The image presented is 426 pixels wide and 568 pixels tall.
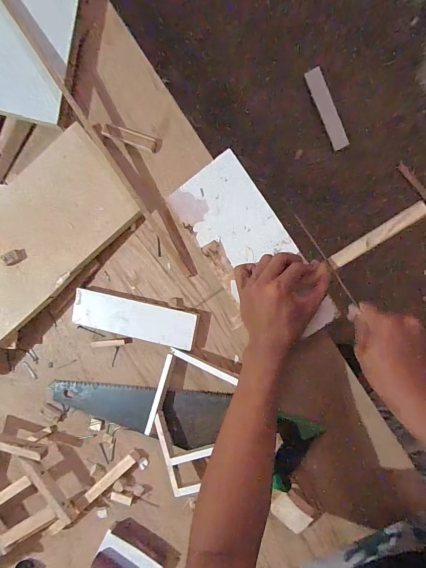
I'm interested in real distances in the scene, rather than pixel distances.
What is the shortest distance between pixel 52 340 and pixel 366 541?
590 millimetres

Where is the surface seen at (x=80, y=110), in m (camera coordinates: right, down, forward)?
(-0.197, -0.257, 0.508)

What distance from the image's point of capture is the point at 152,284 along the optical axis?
0.497m

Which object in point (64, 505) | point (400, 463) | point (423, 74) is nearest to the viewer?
point (400, 463)

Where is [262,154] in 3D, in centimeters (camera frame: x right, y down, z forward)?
(7.4, -18.6, 46.7)

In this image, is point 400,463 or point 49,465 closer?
point 400,463

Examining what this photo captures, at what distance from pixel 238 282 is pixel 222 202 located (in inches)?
4.89

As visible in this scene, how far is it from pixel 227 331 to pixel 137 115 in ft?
1.182

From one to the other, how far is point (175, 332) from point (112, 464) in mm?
262

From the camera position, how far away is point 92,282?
529mm

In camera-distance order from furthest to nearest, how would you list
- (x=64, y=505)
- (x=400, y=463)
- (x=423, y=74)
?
1. (x=423, y=74)
2. (x=64, y=505)
3. (x=400, y=463)

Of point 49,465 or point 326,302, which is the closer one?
point 326,302

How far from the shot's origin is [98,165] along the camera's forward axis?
0.503 meters

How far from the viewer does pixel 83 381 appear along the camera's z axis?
52.5cm

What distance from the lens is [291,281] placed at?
1.197 ft

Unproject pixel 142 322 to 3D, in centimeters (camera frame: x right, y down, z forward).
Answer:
(-10.8, 6.3, 47.9)

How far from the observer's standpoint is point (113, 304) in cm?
48.9

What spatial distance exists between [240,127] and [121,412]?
490 mm

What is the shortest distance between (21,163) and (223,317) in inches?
16.42

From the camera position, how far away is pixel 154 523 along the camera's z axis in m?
0.482

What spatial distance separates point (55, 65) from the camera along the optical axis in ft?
1.684

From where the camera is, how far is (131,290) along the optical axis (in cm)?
50.8

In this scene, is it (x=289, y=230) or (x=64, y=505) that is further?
(x=64, y=505)
